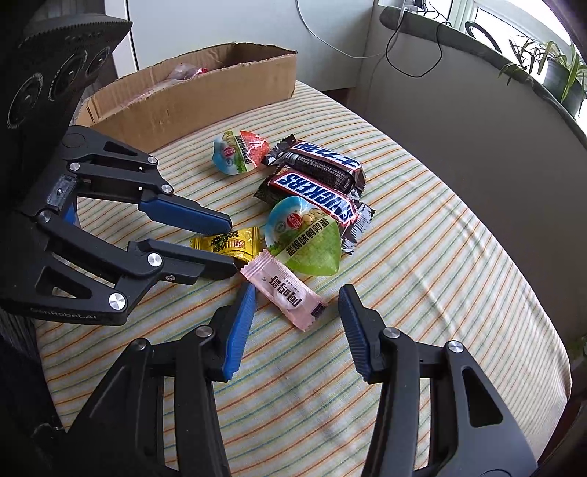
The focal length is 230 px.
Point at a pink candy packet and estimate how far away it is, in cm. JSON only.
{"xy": [298, 302], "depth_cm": 12.0}
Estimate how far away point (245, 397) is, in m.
0.091
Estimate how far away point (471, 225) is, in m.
0.164
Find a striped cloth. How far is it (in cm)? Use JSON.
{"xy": [296, 411], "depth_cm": 8.9}
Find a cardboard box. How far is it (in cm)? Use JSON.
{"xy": [247, 76], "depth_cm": 19.0}
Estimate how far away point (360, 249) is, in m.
0.146
